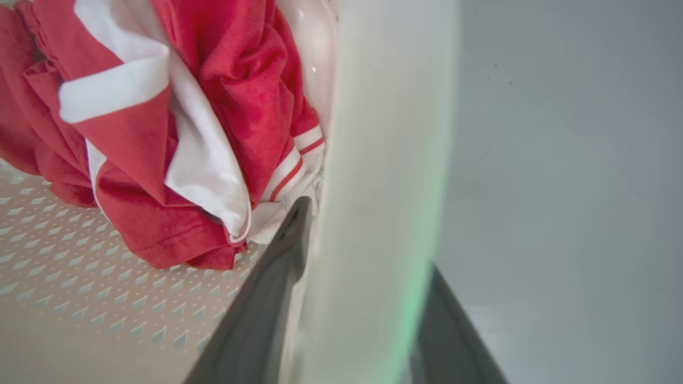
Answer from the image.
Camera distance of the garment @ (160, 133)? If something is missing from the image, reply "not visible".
11.0 cm.
